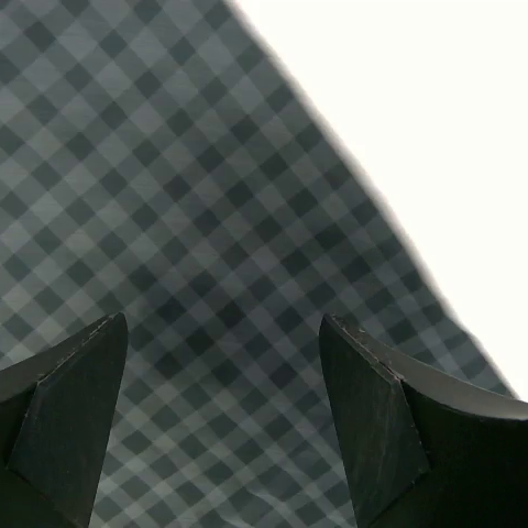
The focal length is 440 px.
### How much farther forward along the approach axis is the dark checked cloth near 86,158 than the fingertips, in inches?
2.0in

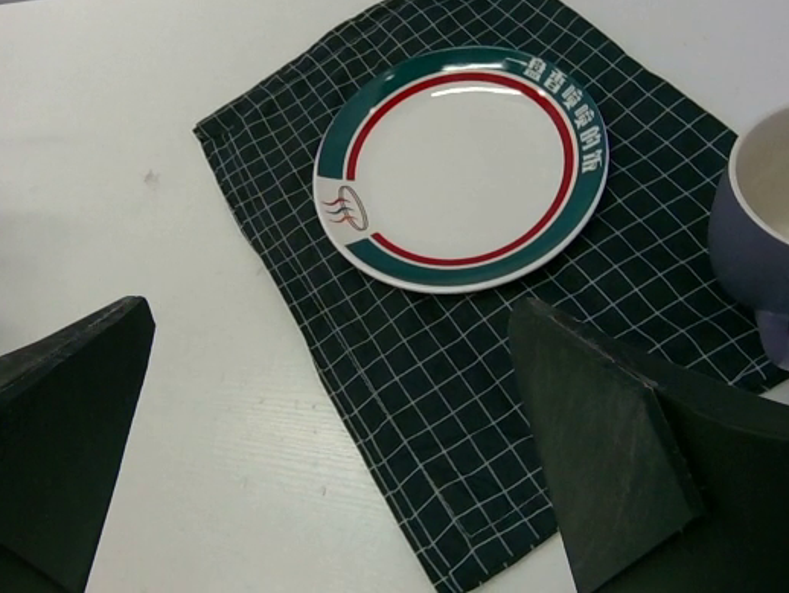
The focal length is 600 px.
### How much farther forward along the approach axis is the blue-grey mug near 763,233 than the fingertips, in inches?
3.3in

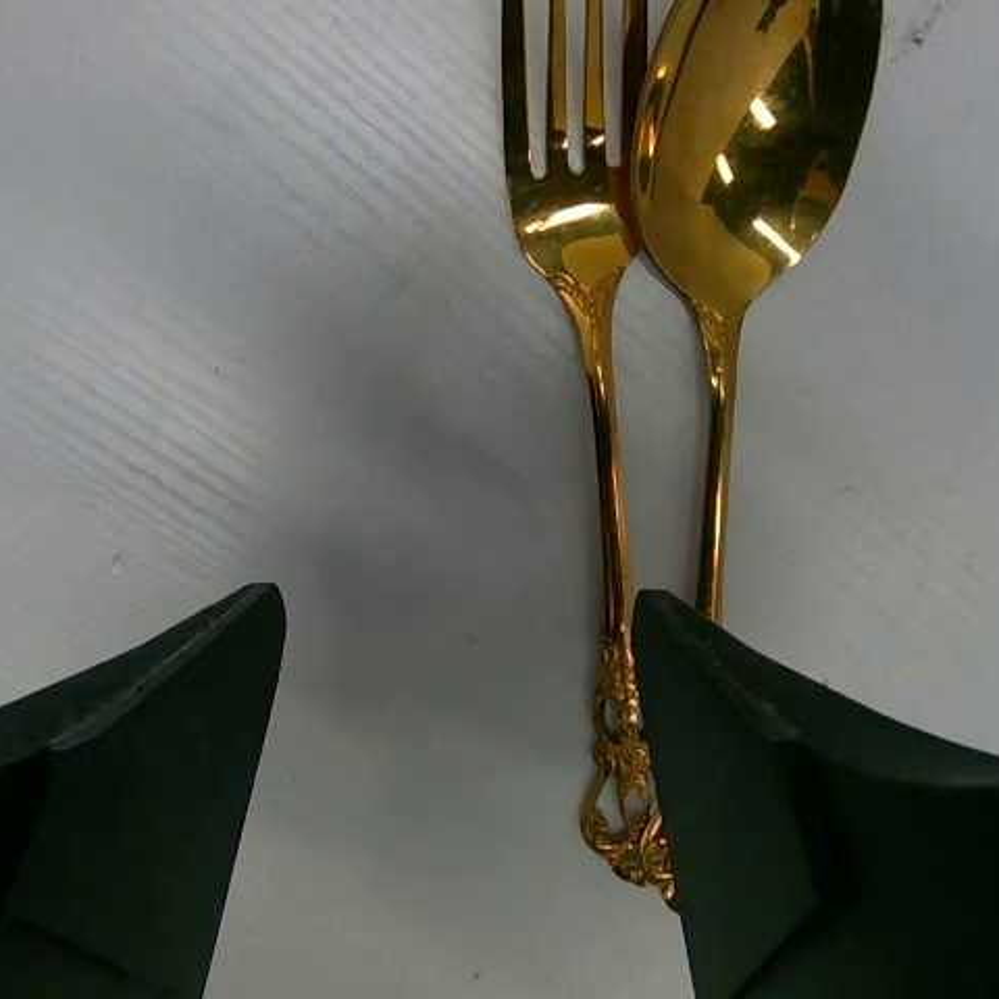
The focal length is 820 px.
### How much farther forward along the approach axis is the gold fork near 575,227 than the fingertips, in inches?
2.1in

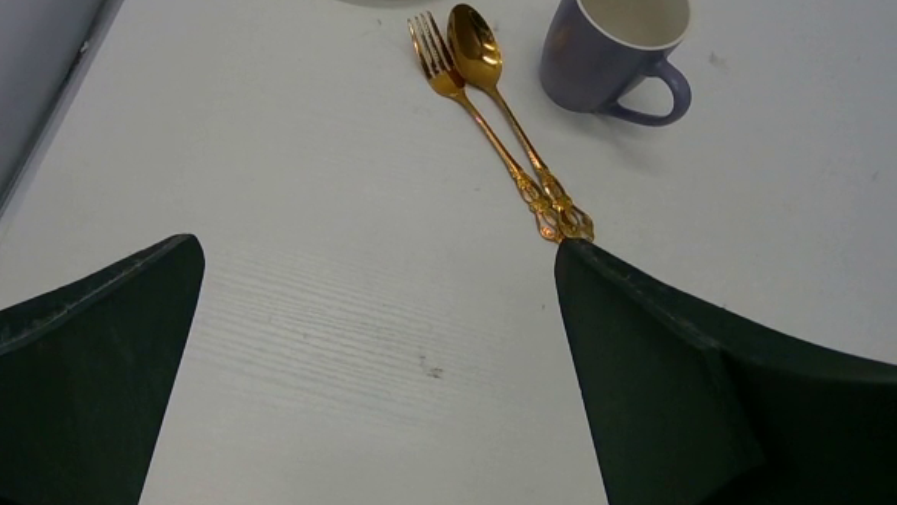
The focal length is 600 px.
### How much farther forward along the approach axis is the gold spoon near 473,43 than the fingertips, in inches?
11.1in

